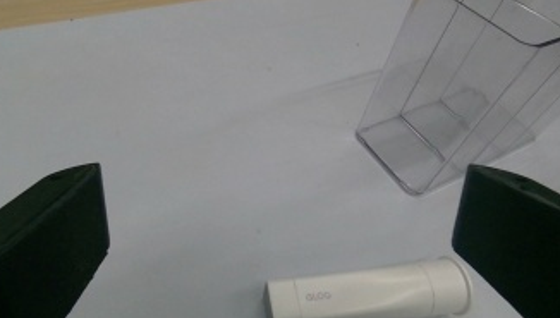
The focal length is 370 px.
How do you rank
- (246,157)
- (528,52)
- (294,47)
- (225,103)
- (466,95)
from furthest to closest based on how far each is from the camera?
(294,47) → (225,103) → (246,157) → (466,95) → (528,52)

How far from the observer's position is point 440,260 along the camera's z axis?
17.4 centimetres

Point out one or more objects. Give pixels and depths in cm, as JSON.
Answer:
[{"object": "container", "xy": [485, 79], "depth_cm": 17.2}, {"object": "tube", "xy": [368, 296], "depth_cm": 15.9}]

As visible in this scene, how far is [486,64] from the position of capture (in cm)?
16.8

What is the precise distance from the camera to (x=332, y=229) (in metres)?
0.202

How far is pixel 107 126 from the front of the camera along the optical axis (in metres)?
0.225

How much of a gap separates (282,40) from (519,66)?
0.630 feet

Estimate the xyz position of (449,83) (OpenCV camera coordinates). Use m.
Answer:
(0.081, -0.036, 0.187)

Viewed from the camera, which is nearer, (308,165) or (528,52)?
(528,52)

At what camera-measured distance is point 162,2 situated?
0.365 metres

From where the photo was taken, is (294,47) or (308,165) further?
(294,47)

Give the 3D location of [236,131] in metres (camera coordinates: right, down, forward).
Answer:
(-0.028, -0.017, 0.239)

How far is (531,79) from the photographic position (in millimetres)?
174

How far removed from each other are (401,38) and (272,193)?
10.6 cm

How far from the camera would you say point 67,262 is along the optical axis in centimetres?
7.3

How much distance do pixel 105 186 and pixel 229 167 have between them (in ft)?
0.228

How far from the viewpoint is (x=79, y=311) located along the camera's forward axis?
0.505 feet

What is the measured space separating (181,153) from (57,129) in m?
0.077
